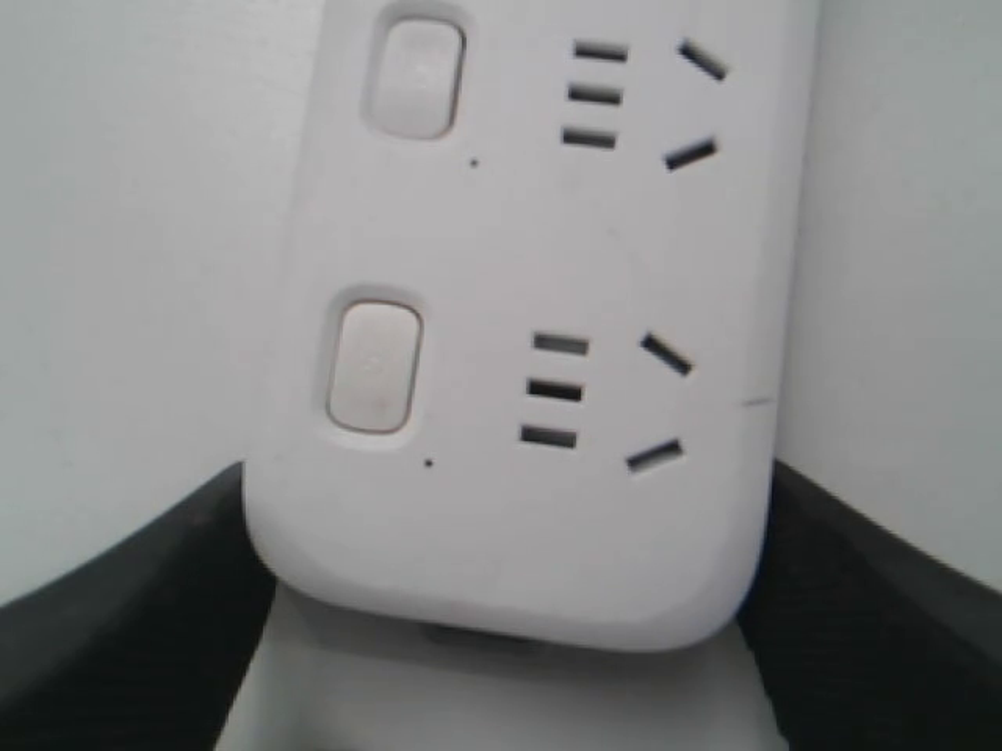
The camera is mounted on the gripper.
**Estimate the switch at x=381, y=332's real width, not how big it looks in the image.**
1.0 centimeters

